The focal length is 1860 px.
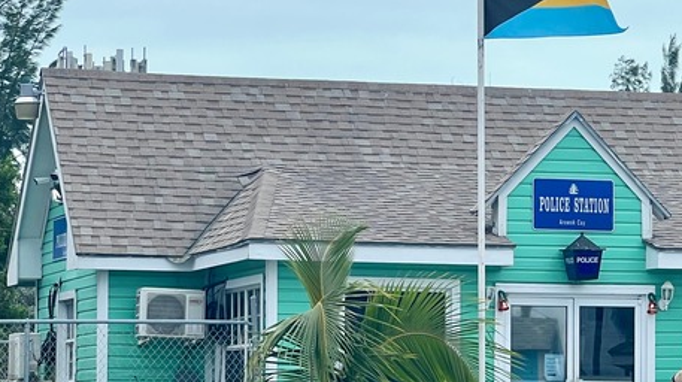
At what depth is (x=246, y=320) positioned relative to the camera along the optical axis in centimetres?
1736

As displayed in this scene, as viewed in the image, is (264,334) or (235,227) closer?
(264,334)

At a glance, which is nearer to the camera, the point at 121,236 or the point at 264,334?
the point at 264,334

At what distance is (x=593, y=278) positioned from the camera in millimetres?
18585

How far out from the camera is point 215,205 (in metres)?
20.0

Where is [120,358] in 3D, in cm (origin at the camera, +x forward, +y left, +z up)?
(1925, 227, -173)

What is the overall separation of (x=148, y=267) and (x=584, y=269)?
4447mm

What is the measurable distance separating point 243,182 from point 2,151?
3472 centimetres

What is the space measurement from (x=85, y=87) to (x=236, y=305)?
3.71 metres

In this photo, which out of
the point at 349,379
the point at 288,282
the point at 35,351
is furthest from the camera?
the point at 35,351

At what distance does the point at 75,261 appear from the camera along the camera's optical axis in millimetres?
18975

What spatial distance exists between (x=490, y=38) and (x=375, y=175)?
188 inches

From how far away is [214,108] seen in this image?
845 inches

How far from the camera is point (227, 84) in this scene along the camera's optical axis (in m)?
21.8

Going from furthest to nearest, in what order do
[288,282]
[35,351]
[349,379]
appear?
[35,351], [288,282], [349,379]

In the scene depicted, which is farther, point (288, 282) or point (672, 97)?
point (672, 97)

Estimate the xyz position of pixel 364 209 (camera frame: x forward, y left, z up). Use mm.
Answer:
(18652, -239, -187)

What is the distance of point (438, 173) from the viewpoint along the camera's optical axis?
20700mm

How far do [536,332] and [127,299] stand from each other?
14.0 feet

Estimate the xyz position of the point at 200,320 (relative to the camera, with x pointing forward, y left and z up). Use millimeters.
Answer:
(17989, 1348, -1242)

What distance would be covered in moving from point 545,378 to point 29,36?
38.5 m

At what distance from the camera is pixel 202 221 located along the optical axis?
19.7 metres

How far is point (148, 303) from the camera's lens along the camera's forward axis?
19.1 metres
